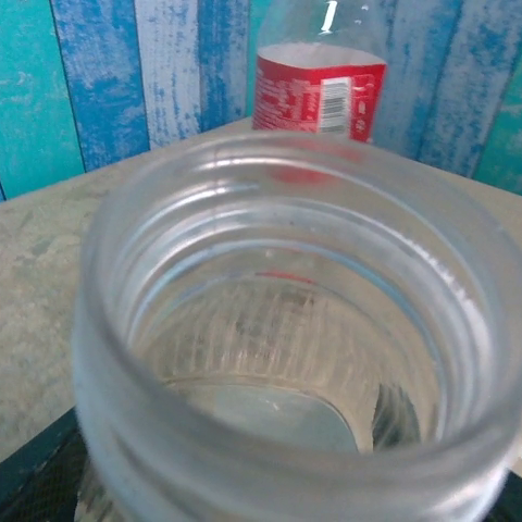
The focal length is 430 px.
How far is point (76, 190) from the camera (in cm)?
44.9
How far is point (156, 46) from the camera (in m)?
0.504
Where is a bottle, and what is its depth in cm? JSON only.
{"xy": [321, 48], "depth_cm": 21.6}
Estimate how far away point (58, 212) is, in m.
0.411
